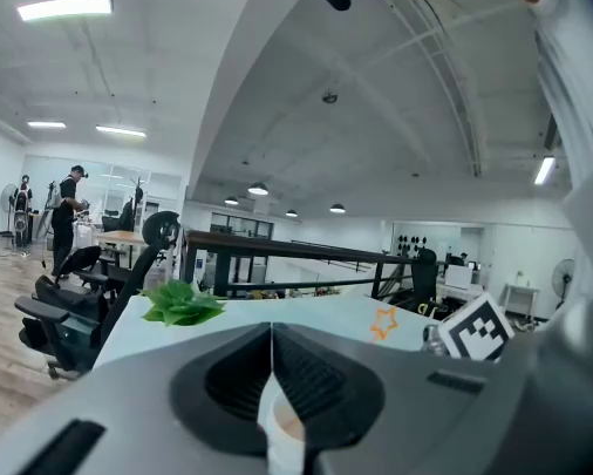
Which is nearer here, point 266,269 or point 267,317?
point 267,317

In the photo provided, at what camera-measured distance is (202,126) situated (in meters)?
1.547

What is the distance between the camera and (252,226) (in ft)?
22.733

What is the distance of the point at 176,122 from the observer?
10.166 feet

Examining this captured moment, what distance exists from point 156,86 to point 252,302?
12.999ft

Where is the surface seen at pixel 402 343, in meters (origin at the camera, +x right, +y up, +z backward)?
(0.375, -0.361, -0.524)

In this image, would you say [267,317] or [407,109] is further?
[407,109]

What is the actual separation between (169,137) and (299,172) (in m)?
3.930

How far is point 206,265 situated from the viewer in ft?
20.228

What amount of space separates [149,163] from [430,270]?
582.0 cm

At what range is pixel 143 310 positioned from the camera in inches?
15.26

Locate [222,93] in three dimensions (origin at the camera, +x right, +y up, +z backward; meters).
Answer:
(-0.568, 1.178, -1.103)

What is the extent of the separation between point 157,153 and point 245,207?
11.910ft

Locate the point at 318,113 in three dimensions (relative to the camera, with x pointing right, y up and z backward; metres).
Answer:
(0.458, 2.311, -2.903)

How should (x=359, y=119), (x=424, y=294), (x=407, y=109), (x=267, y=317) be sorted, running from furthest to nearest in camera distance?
(x=359, y=119), (x=407, y=109), (x=424, y=294), (x=267, y=317)

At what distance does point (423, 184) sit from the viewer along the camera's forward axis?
180.61 inches

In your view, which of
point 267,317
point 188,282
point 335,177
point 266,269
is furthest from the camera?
point 266,269

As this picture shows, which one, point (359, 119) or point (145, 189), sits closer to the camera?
point (359, 119)

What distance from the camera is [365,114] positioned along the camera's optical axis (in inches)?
108.79

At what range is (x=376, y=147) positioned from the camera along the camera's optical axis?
3.751 meters

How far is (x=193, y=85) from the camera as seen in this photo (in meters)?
2.159

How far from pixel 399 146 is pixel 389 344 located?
171.99 inches

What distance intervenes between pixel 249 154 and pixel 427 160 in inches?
185.71
